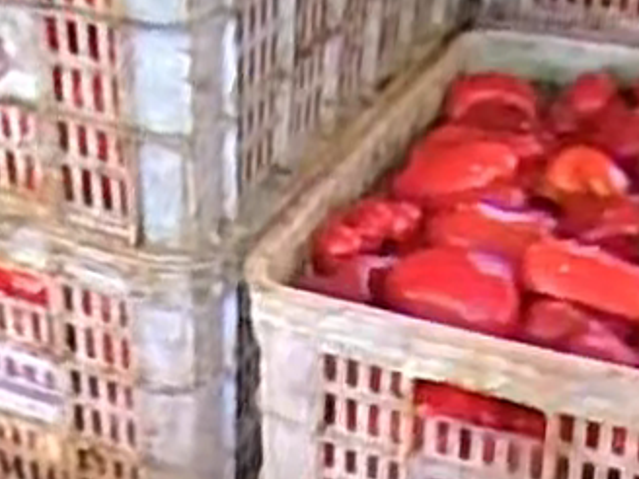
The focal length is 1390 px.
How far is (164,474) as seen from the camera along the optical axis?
1041 mm

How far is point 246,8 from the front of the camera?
0.912m

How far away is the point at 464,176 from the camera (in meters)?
1.073

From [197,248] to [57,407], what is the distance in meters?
0.217

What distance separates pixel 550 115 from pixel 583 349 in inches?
13.99

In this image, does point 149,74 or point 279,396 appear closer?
point 149,74

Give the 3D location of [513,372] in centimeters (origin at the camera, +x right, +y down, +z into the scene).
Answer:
(12.1, 8.4, 88.2)

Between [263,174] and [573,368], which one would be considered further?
[263,174]

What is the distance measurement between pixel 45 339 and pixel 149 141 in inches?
8.14

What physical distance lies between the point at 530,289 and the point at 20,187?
360 millimetres

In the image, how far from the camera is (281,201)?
101.3 centimetres

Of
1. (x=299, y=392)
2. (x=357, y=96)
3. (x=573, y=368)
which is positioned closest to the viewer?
(x=573, y=368)

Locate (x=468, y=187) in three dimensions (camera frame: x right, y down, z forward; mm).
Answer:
(111, -38, 1056)

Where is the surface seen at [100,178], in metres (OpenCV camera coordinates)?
(-0.149, -0.042, 0.936)

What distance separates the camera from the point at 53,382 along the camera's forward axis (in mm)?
1050

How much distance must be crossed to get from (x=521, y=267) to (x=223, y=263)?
7.97 inches

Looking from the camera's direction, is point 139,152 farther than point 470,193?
No

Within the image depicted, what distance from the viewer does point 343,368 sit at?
3.048ft

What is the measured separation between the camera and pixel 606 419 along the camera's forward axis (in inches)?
34.45

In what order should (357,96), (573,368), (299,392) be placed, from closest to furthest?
(573,368) < (299,392) < (357,96)

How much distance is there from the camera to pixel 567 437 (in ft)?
2.947

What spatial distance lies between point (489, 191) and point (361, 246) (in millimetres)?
116

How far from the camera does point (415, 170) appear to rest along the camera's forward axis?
42.27 inches
